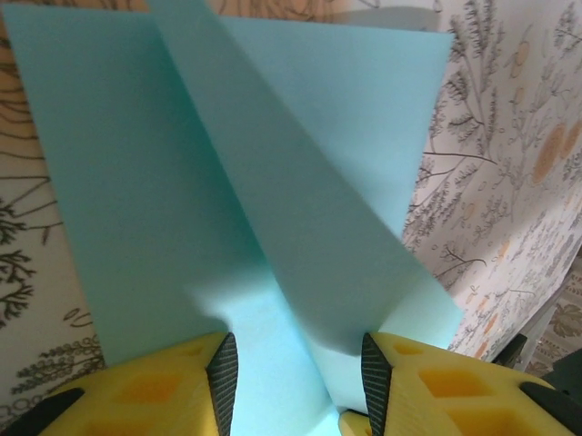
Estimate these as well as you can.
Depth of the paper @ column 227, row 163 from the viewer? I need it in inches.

2.7 inches.

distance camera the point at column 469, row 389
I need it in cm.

Its depth is about 6.7 centimeters.

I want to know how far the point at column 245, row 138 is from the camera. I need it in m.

The point at column 245, row 138 sits about 0.066 meters away.

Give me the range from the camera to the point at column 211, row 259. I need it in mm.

80 millimeters or so.

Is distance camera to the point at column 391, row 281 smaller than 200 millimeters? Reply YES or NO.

YES

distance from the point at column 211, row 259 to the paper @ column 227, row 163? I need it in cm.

Looks like 2.4 centimeters.

